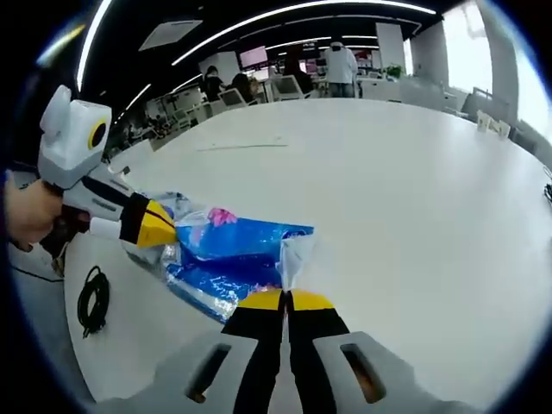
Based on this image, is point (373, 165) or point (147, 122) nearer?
point (373, 165)

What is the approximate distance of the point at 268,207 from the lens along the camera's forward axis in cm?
21.6

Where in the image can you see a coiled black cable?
[90, 300]

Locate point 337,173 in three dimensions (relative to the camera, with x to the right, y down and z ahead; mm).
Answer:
(74, -51, 241)

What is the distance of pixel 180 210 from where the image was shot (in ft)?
0.765

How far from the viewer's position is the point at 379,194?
0.642 ft

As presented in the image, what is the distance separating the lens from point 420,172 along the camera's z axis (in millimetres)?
211

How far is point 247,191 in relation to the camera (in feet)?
0.817

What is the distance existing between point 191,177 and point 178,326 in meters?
0.293

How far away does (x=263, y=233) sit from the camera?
0.541 feet

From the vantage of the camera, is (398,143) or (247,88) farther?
(247,88)

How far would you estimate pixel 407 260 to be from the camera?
129mm

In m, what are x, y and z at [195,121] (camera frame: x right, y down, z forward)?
(-2.205, -2.227, 3.750)

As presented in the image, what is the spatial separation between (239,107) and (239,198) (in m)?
2.850

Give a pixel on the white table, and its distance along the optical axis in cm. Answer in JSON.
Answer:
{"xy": [388, 181], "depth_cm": 20.9}

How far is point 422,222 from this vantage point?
5.97 inches

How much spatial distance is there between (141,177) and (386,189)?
2.166ft

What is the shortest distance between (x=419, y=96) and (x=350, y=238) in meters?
1.806

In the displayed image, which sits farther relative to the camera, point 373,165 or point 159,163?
point 159,163
